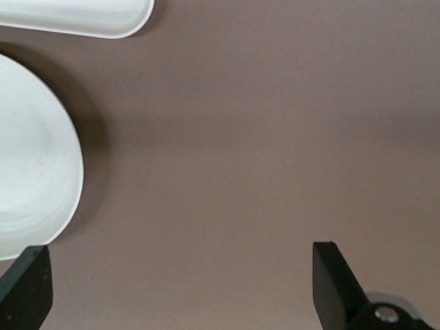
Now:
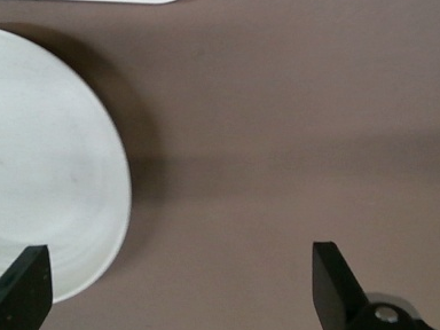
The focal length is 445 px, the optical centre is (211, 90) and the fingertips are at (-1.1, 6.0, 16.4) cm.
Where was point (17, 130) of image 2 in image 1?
out of view
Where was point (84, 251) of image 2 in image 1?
[46, 218]
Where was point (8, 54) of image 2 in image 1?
out of view
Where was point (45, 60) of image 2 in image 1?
[22, 73]
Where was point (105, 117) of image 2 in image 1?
[67, 119]
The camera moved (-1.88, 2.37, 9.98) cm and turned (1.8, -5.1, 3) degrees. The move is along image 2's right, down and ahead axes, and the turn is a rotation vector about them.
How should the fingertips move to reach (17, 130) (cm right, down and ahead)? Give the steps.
Match in image 1: out of view, so can't triangulate
Depth by eye ~ 29.7 cm
Right of the camera = (x - centre x) * depth / focal length = (17 - 211) * 29.7 / 445 = -12.9 cm
Down from the camera = (y - centre y) * depth / focal length = (130 - 90) * 29.7 / 445 = 2.7 cm
From the fingertips = (right, down, depth) - fingertips = (-12.9, 2.7, 29.7) - (-1.1, 6.0, 16.4) = (-11.8, -3.3, 13.3) cm
Would closing now pinch that exact spot? no
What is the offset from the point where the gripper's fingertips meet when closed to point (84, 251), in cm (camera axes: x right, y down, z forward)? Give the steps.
Match in image 1: (46, 218)
Lens distortion: small
Without the rotation = (46, 218) rotated by (-1.8, 5.1, -3) degrees = (95, 237)
Parallax in y = 237 - 251 = -14 px
Pixels from centre = 237 - 90 = 147 px
Depth = (focal length * move down - pixels from centre * move ahead) / parallax = (445 * 2.37 - 147 * 9.98) / (-14) = (1054.65 - 1467.06) / (-14) = -412.41 / (-14) = 29.5 cm
Right of the camera = (x - centre x) * depth / focal length = (84 - 211) * 29.5 / 445 = -8.4 cm
Down from the camera = (y - centre y) * depth / focal length = (251 - 90) * 29.5 / 445 = 10.7 cm
From the fingertips = (right, down, depth) - fingertips = (-8.4, 10.7, 29.5) - (-1.1, 6.0, 16.4) = (-7.3, 4.7, 13.1) cm
Would closing now pinch that exact spot? no
